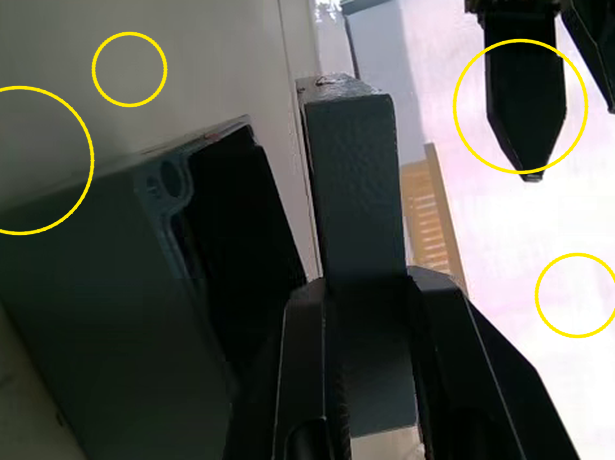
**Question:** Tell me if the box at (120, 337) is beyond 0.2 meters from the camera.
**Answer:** no

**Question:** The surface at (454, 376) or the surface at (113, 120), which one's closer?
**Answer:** the surface at (454, 376)

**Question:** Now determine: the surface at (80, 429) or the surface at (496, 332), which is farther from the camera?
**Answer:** the surface at (80, 429)

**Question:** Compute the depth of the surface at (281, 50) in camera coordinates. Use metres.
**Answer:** roughly 0.44 meters

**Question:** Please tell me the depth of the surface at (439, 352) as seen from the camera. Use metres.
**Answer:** roughly 0.07 meters

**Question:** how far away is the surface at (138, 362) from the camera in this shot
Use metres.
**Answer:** roughly 0.11 meters

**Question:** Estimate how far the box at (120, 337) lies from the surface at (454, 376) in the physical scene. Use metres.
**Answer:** roughly 0.07 meters

